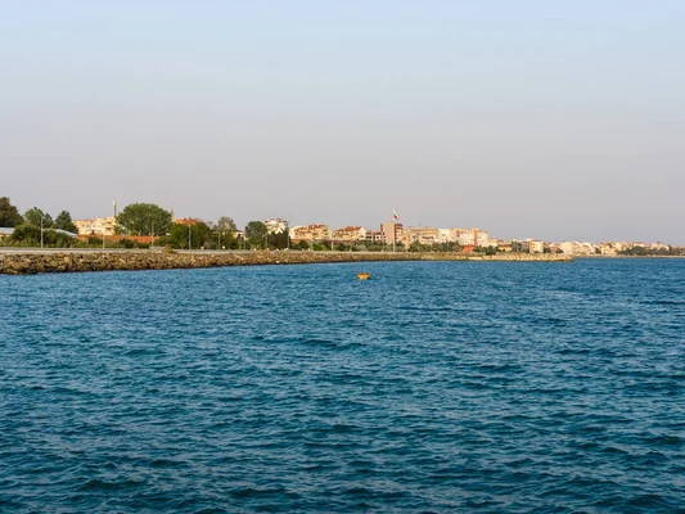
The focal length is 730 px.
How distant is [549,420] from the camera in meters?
16.0

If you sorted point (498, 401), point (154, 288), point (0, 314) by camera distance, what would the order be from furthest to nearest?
point (154, 288)
point (0, 314)
point (498, 401)

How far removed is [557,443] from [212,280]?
64.7 m

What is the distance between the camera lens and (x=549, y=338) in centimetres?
3053

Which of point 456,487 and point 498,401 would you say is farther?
point 498,401

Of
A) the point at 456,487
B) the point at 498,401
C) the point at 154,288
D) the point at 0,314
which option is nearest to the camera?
the point at 456,487

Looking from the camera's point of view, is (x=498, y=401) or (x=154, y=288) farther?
(x=154, y=288)

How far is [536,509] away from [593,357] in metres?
15.5

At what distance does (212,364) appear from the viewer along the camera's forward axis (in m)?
22.7

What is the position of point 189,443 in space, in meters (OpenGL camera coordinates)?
(-2.89, -3.54, -13.95)

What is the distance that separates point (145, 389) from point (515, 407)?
919 centimetres

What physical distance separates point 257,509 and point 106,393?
28.8 feet

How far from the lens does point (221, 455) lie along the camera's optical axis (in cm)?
1322

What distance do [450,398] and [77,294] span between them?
38.0 meters

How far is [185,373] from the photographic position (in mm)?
21062

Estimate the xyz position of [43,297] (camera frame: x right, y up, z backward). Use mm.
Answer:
(-19004, -2574, -46918)

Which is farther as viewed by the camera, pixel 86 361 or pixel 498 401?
pixel 86 361

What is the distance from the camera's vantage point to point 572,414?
16.6 metres

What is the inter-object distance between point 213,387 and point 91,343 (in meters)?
9.83

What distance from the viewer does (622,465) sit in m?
12.9

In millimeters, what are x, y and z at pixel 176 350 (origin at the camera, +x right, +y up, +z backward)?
(-5789, -3257, -25741)

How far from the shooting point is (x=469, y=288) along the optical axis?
7155cm

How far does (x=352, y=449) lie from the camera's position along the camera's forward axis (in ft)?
45.1
